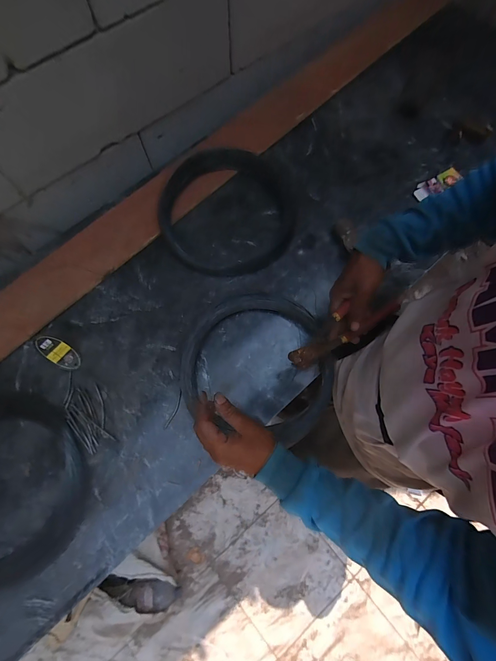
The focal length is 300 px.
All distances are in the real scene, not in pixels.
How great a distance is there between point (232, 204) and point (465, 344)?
1.783ft

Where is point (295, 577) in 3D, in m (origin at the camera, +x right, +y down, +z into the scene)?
(0.187, 0.967, 1.158)

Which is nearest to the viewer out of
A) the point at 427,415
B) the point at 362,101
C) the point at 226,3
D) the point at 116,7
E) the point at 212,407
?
the point at 427,415

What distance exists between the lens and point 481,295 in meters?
0.259

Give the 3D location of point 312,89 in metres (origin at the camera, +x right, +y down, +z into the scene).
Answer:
(0.224, -0.845, 1.037)

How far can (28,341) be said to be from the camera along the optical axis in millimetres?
602

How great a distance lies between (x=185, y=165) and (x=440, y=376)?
622 millimetres

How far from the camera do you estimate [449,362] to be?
0.278m

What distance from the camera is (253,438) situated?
0.373m

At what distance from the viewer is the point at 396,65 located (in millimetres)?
766

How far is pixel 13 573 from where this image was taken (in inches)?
20.18

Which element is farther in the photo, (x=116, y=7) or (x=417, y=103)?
(x=417, y=103)

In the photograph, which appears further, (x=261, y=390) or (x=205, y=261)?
(x=205, y=261)

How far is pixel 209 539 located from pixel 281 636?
41.3 cm

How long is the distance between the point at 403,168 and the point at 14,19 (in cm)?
80.2

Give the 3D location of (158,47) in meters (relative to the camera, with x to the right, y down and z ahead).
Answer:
(-0.179, -0.562, 0.589)

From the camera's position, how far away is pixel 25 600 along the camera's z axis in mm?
499

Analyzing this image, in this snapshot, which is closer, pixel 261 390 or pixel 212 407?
pixel 212 407

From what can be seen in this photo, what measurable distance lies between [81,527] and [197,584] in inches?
35.25

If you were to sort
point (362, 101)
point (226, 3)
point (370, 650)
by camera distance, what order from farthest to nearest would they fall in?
point (370, 650) → point (362, 101) → point (226, 3)

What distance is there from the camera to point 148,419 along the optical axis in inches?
22.42

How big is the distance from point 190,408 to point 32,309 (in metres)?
0.391

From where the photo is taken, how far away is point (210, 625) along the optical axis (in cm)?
110.2
